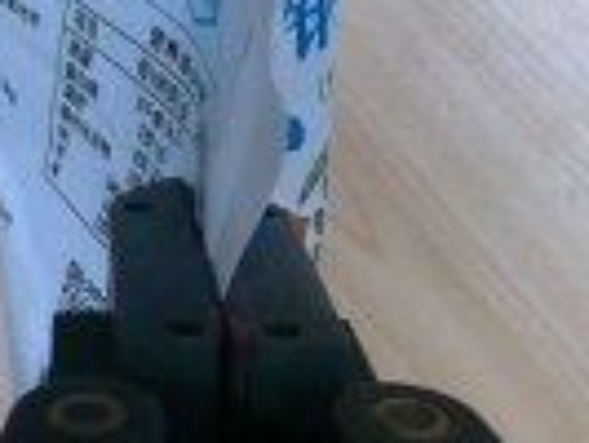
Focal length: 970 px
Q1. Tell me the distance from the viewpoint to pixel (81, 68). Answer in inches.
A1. 5.6

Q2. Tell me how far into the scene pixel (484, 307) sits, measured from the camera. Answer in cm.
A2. 27.6

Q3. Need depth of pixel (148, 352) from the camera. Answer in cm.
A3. 8.1

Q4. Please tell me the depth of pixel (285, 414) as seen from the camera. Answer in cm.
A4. 8.2

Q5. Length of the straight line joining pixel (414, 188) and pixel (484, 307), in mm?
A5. 39

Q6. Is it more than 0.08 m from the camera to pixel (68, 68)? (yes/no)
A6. Yes.

